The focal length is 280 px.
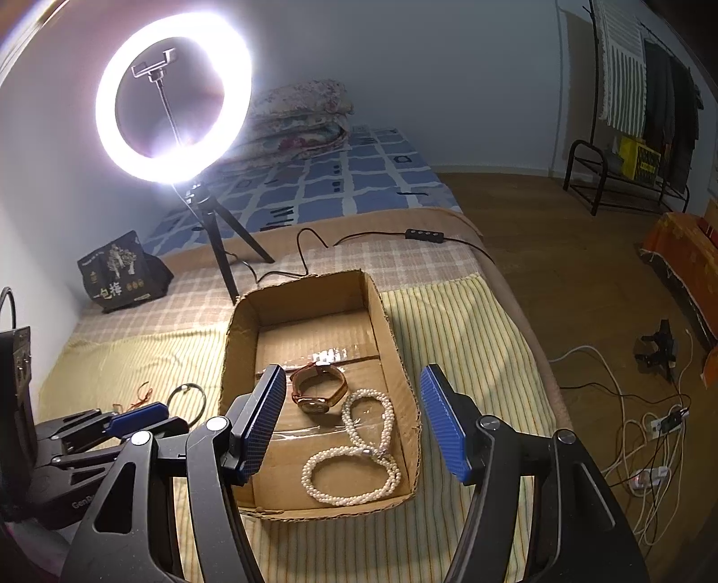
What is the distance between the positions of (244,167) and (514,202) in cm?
132.8

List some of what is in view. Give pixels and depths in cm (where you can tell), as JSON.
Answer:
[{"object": "black printed bag", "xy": [119, 274], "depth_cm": 42.9}, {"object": "power strip", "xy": [650, 478]}, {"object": "brown strap", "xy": [321, 390], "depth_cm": 29.3}, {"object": "white pearl necklace", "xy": [359, 453]}, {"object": "open cardboard box", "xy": [242, 359], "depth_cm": 30.3}, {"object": "tripod", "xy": [173, 99], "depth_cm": 23.8}]

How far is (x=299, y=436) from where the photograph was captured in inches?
10.11

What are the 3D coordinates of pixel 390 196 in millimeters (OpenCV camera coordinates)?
(94, -253, 653)

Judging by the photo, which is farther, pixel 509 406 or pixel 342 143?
pixel 342 143

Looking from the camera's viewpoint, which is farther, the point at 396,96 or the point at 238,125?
the point at 396,96

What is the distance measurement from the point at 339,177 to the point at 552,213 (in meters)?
1.128

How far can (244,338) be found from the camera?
323mm

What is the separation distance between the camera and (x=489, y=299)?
1.130 ft

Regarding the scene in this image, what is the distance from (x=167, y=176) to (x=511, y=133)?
1.834m

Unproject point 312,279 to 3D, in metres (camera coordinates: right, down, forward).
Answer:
(-0.051, -0.023, 0.339)

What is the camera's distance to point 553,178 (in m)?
1.425

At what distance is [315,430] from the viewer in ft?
0.852

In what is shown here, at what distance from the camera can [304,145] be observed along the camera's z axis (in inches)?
38.62

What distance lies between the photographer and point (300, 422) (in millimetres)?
268

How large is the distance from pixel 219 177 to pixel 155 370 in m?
0.966

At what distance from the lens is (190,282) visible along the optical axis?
49.0 cm

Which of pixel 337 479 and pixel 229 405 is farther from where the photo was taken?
pixel 229 405
